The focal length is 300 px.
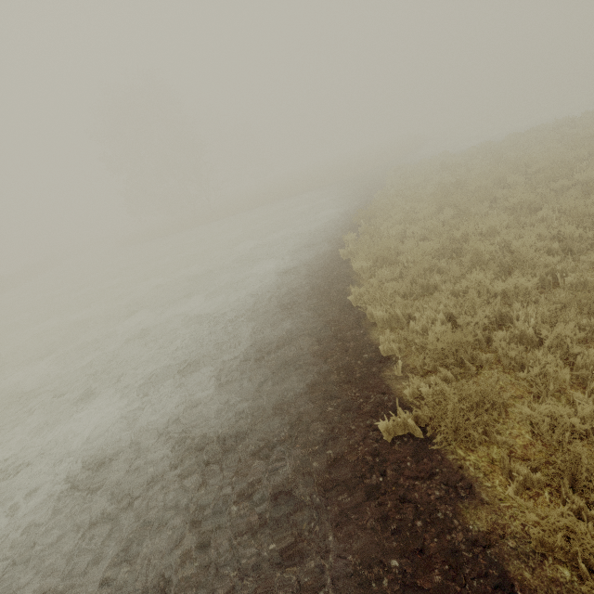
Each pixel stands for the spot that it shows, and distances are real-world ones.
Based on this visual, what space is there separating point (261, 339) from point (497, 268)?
16.0 feet

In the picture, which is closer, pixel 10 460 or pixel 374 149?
pixel 10 460

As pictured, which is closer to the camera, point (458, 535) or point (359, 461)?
point (458, 535)

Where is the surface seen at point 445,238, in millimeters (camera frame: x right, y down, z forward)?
(3421, -1340, 6863)

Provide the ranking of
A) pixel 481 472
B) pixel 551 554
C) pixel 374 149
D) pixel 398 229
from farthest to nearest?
1. pixel 374 149
2. pixel 398 229
3. pixel 481 472
4. pixel 551 554

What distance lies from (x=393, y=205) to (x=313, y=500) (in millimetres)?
10375

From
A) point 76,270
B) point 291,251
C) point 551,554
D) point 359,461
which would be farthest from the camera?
point 76,270

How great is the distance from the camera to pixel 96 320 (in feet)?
41.1

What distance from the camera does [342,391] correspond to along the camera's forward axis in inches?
176

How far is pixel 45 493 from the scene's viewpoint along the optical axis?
465cm

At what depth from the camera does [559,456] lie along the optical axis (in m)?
2.57

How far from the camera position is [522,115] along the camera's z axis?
3059 cm

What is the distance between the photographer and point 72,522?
13.1 feet

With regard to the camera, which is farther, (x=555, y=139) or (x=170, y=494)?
(x=555, y=139)

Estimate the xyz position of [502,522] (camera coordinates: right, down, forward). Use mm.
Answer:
(1774, 1942, 2562)

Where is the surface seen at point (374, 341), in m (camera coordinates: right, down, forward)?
(1.38, 0.78, 5.28)

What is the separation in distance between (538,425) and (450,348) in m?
1.25

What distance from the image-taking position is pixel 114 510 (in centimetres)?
396

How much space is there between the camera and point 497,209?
8211mm

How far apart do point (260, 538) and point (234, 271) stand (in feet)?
33.1

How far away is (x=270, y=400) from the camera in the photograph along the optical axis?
4.83 m
